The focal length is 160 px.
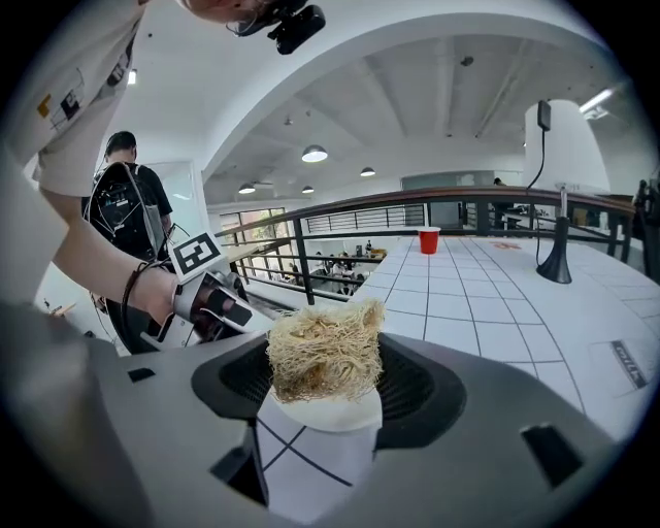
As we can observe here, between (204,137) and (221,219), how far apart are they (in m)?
3.470

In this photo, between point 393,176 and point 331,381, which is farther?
point 393,176

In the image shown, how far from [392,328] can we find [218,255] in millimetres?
248

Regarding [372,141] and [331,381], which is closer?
[331,381]

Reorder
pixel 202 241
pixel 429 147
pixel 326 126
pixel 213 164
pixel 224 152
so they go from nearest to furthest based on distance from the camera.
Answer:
1. pixel 202 241
2. pixel 224 152
3. pixel 213 164
4. pixel 326 126
5. pixel 429 147

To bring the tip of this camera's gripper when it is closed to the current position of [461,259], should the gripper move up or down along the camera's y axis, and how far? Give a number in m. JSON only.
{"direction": "up", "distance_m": 0.054}

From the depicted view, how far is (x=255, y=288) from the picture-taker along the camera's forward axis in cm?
200.2

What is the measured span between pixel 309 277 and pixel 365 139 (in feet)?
17.048

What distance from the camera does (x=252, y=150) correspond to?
12.079 feet

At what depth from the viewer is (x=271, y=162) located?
15.428ft

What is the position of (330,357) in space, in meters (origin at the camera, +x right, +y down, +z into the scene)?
(0.002, 0.050, 0.072)

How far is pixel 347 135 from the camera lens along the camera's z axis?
3957mm

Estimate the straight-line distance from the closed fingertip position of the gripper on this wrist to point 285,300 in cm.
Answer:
157.0

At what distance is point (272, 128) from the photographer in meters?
3.025

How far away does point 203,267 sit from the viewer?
15.8 centimetres

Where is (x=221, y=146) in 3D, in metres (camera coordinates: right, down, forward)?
(-1.437, -1.531, 1.596)

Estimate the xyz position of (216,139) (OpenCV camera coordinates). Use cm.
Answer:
(-159.9, -172.9, 162.3)

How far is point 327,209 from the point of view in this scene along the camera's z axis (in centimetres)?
107.3

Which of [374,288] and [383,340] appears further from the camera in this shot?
[374,288]

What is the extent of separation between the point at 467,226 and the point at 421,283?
625.5cm

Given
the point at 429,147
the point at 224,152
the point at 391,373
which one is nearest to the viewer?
the point at 391,373

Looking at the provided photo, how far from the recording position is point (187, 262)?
15.4 centimetres

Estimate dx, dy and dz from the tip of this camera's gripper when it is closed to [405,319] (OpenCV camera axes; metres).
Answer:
(0.121, 0.033, 0.098)

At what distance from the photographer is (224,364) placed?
47 millimetres

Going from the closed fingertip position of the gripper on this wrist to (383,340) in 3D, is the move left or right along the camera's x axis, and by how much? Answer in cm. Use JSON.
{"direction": "right", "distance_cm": 3.7}

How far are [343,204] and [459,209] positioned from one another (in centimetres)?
610.1

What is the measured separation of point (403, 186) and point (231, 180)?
6288 millimetres
